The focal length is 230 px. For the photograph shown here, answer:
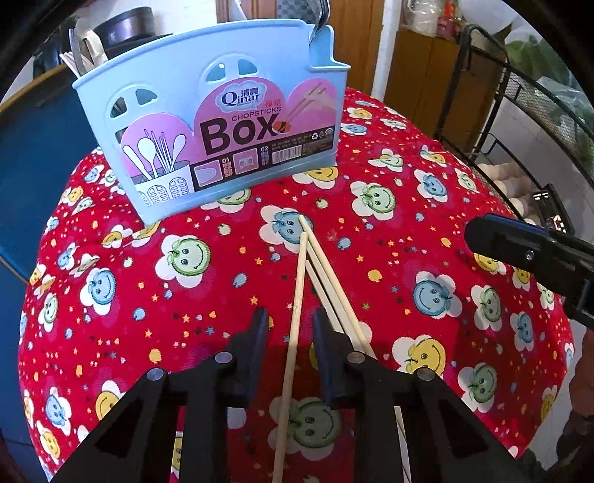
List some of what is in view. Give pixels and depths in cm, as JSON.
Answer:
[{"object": "tablecloth", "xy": [408, 223], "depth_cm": 16.3}, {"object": "chopsticks", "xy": [316, 268], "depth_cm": 14.1}, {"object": "utensil box", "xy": [223, 123], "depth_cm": 12.2}]

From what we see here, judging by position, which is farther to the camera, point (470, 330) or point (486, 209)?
point (486, 209)

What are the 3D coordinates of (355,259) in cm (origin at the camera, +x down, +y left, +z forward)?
(0.3, -4.1, 14.7)

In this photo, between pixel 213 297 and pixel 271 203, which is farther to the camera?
pixel 271 203

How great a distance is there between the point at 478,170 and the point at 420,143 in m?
0.148

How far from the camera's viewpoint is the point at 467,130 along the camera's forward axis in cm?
51.4

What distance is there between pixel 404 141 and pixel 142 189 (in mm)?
301

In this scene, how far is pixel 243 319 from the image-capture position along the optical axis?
0.406 feet

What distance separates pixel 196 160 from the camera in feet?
0.443

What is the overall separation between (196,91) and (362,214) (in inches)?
5.60

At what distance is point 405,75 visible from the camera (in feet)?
2.464

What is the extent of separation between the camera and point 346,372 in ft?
0.243

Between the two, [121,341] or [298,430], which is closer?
[298,430]

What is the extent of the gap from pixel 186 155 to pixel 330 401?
155 millimetres

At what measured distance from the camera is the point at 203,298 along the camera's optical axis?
0.423ft

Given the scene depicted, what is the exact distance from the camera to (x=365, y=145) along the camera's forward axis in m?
0.243

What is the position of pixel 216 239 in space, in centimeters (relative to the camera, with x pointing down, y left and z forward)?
(-1.0, 5.0, 14.5)

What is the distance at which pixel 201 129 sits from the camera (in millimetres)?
119
